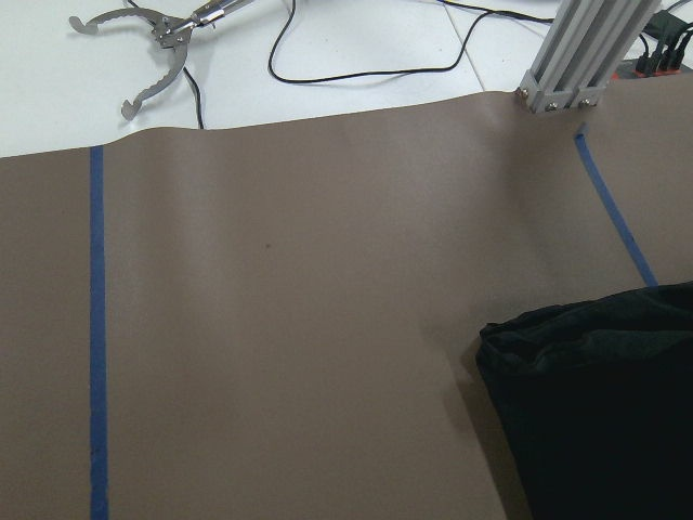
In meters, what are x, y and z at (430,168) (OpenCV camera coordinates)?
(0.069, -0.078, 0.414)

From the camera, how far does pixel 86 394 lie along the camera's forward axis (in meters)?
0.317

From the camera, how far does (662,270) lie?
1.264 feet

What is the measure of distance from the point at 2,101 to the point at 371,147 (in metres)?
0.425

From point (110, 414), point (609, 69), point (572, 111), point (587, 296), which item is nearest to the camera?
point (110, 414)

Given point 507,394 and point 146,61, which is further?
point 146,61

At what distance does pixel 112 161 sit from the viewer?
15.59 inches

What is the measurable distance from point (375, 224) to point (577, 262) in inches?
6.16

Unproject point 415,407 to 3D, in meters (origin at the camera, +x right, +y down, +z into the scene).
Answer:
(0.044, 0.094, 0.325)

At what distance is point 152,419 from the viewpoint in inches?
12.30

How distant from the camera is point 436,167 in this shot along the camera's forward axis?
415mm

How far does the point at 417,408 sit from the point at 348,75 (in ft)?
1.404

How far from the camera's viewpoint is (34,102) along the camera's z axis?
550mm

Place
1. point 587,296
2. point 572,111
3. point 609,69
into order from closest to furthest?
point 587,296, point 609,69, point 572,111

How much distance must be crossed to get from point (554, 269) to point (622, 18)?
0.190 meters

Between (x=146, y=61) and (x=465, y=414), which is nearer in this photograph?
(x=465, y=414)

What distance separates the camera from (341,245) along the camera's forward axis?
376 millimetres

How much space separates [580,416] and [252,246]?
0.825ft

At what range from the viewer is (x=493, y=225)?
39.2 centimetres

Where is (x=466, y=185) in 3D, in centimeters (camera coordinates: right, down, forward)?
(9.7, -6.3, 40.9)

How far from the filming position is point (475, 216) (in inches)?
15.57

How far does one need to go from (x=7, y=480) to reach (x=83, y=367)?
0.074m

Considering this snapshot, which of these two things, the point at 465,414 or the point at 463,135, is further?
the point at 463,135
